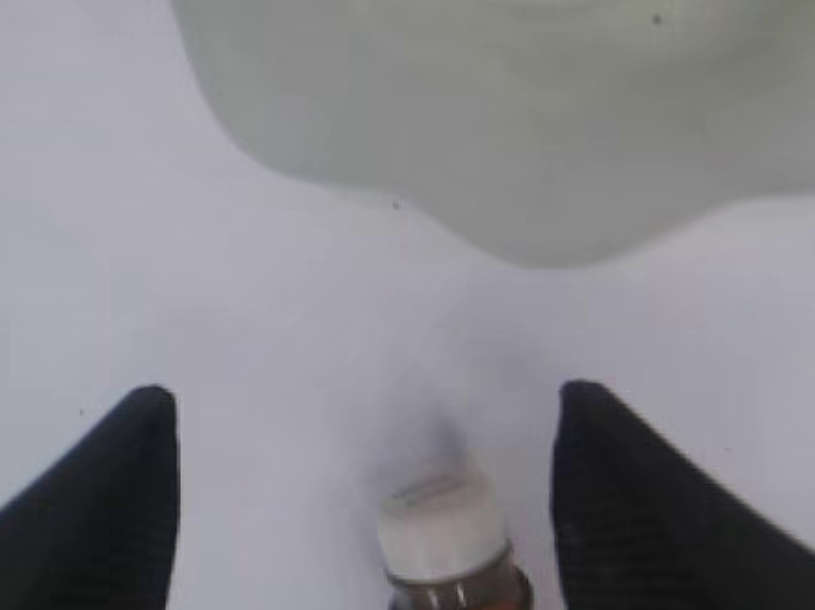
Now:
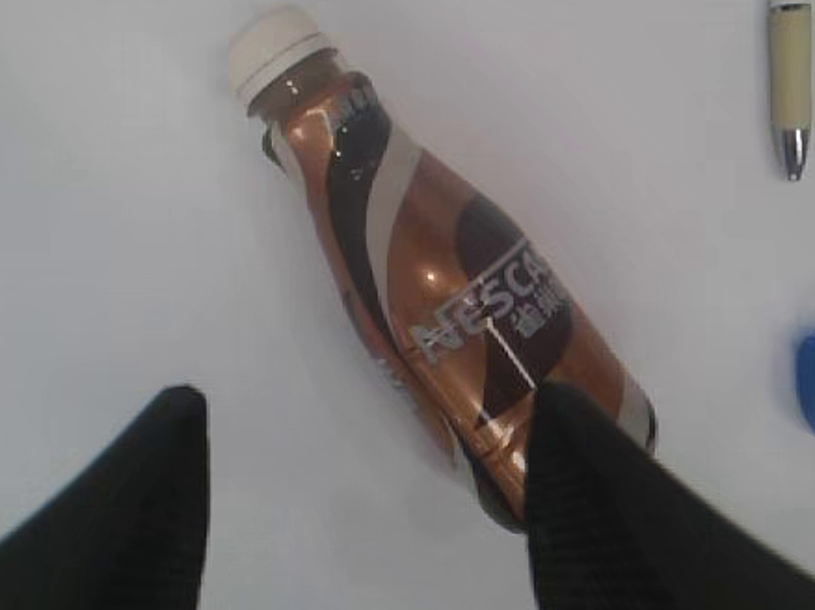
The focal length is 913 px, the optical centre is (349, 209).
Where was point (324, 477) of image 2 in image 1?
out of view
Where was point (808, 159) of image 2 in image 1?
out of view
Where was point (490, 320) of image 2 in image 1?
out of view
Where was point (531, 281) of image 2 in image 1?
out of view
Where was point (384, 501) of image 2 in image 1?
out of view
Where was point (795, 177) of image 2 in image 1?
out of view
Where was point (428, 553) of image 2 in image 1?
out of view
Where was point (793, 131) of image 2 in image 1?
out of view
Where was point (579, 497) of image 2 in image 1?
on the gripper
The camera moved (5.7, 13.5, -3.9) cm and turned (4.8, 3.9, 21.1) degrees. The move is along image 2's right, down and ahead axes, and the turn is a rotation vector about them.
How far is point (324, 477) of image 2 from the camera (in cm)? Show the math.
Match in image 1: out of view, so can't triangulate
Depth by eye ≈ 29.9 cm
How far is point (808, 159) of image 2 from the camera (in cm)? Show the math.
Match in image 1: out of view, so can't triangulate
Depth by eye ≈ 29.7 cm
